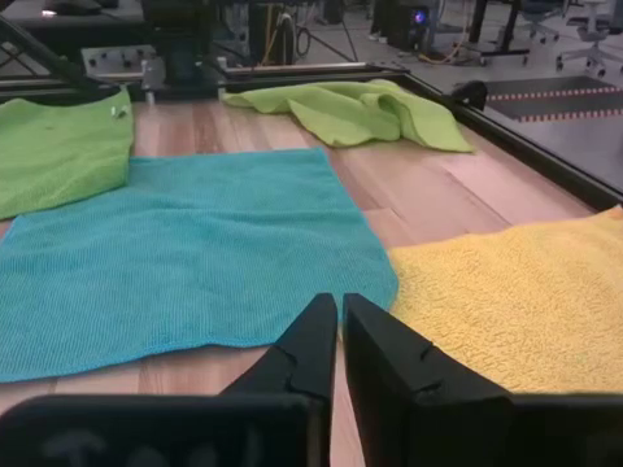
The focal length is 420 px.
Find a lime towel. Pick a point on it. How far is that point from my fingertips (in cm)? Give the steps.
Where the fingertips would meet: at (338, 308), depth ≈ 10.9 cm
Lime towel: at (352, 112), depth ≈ 56.2 cm
Forward = object depth - fingertip depth = 56.2 - 10.9 = 45.3 cm
Right of the fingertips ≈ 6.3 cm
Down from the fingertips ≈ -18.5 cm
Total distance = √(forward² + right² + down²) = √(45.3² + 6.3² + (-18.5)²) = 49.3 cm
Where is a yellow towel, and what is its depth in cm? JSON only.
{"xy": [562, 305], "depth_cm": 28.5}
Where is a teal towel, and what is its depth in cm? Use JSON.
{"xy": [182, 263], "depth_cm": 31.7}
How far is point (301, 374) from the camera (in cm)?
6.3
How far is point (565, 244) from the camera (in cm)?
34.1
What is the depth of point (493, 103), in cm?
356.2
